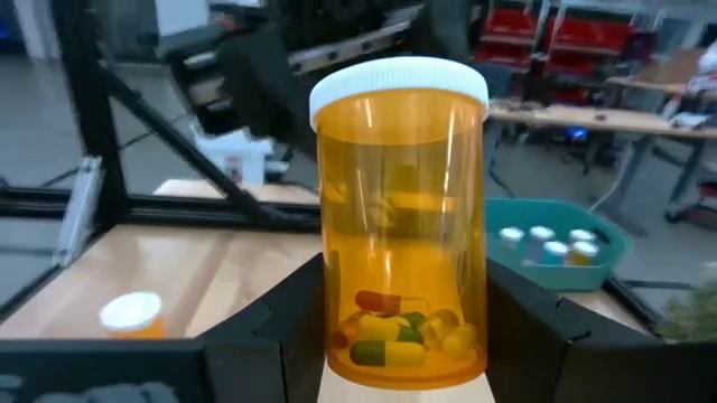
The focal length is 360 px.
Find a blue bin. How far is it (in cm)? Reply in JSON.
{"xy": [521, 213], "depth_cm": 57.3}
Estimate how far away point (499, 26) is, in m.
3.86
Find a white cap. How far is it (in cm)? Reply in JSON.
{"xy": [130, 312], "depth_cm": 30.6}
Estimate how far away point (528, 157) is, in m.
3.83
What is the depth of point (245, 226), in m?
0.57
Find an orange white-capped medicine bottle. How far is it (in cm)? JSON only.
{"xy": [399, 106], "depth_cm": 7.9}
